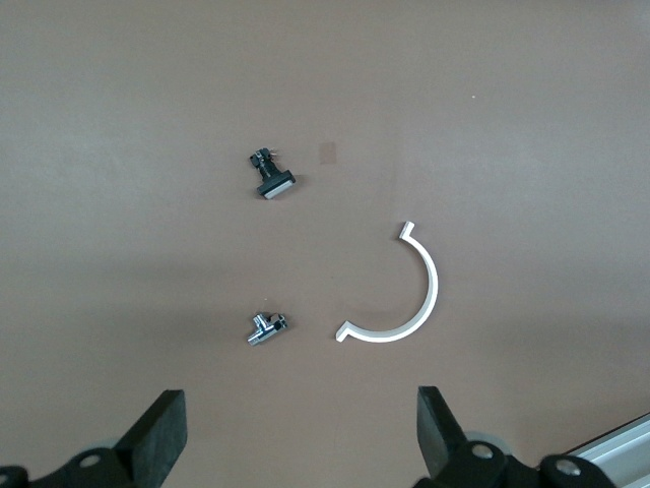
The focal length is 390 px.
Please report the distance between the lens and pixel (606, 31).
about 52.6 centimetres

what is distance of pixel (467, 89) to the camera
about 53.5 centimetres

Could you estimate how far pixel (174, 222) is from the camera?
about 55.3 centimetres

Would pixel (345, 60) be more than 77 centimetres from the camera in this shot? Write 1 for yes and 0 for no.
0

Taking 36 centimetres as the threshold, is pixel (443, 340) beyond it from the camera? Write 1 for yes and 0 for no.
1

